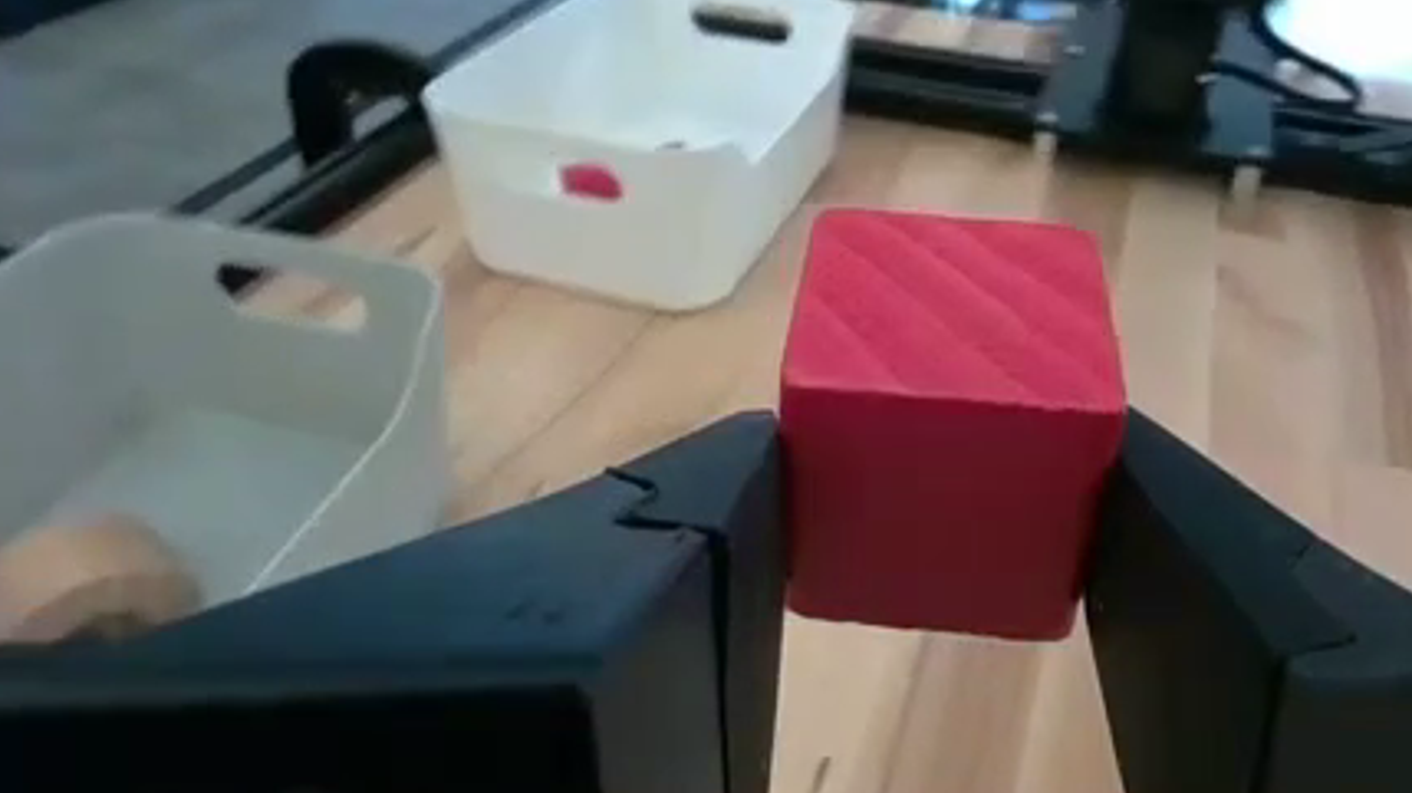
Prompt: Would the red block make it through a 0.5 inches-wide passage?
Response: No.

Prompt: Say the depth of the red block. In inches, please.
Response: The red block lies at roughly 3.6 inches from the camera.

